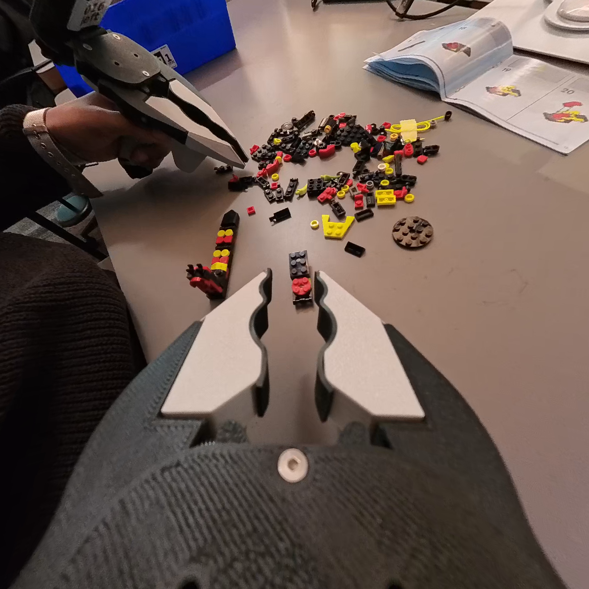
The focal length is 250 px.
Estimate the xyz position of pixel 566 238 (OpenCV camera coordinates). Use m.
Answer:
(0.202, -0.041, 0.184)

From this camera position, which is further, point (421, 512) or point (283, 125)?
point (283, 125)

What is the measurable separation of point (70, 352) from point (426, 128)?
38.0 centimetres

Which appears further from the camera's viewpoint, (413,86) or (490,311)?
(413,86)

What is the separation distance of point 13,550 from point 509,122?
1.579ft

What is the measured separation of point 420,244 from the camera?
0.671ft

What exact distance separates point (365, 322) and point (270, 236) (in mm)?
175

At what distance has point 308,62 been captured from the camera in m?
0.38

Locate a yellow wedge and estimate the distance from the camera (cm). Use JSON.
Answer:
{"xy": [337, 227], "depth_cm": 23.0}

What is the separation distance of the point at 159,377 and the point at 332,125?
0.33 metres

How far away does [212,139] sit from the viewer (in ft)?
0.84

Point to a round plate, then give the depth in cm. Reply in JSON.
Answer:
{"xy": [412, 231], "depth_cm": 21.2}

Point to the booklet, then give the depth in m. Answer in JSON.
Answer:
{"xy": [478, 70], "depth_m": 0.277}

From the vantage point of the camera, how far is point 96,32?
22.1cm

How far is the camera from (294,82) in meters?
0.36

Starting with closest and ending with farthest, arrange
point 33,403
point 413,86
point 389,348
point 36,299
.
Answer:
point 389,348
point 33,403
point 36,299
point 413,86

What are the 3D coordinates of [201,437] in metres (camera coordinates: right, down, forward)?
(-0.023, 0.035, 0.060)

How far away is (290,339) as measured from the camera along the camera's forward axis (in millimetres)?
196

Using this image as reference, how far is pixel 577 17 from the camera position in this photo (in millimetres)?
270

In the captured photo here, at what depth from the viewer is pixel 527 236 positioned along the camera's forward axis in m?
0.19
